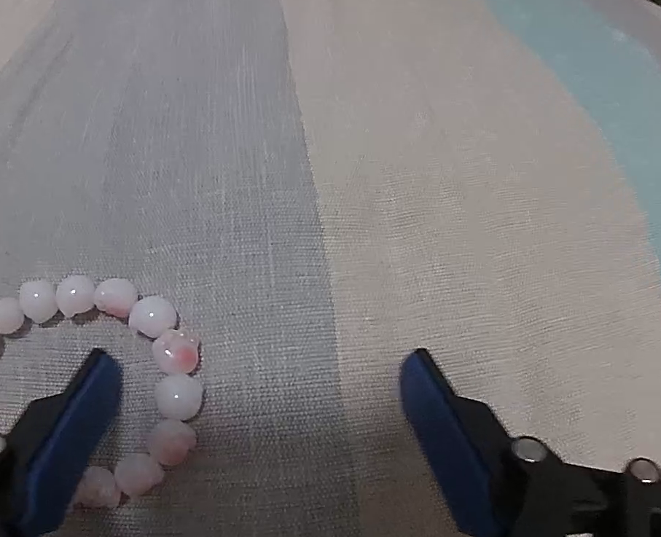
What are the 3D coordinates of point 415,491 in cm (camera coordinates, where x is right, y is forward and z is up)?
(2.4, 10.5, -5.7)

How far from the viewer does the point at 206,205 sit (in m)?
0.138

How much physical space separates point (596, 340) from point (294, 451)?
0.106 metres

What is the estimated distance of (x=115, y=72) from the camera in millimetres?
170

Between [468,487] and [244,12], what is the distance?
0.768 feet

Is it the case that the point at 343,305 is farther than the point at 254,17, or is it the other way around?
the point at 254,17

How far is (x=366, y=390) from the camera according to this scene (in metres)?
0.116

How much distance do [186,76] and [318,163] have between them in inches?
2.94

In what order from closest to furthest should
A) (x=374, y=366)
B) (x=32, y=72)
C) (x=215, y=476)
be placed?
1. (x=215, y=476)
2. (x=374, y=366)
3. (x=32, y=72)

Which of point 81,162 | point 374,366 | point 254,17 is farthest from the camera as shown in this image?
point 254,17

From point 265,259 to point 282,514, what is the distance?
7.2cm

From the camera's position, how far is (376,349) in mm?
123

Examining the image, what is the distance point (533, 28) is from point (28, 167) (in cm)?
30.4

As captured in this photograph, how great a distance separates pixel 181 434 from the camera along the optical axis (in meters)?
0.098

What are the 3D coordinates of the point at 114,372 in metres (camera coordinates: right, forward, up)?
(-0.052, 0.099, -0.026)

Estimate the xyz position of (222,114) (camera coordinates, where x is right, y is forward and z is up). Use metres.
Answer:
(-0.041, 0.162, 0.059)

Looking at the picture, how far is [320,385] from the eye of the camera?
11.5 centimetres

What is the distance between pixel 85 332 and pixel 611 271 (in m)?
0.181

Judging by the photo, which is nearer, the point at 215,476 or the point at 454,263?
the point at 215,476

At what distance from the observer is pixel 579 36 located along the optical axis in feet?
0.854

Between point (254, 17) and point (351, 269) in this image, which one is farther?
point (254, 17)

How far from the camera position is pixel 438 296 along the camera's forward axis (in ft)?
0.439

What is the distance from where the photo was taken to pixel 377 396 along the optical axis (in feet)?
0.380
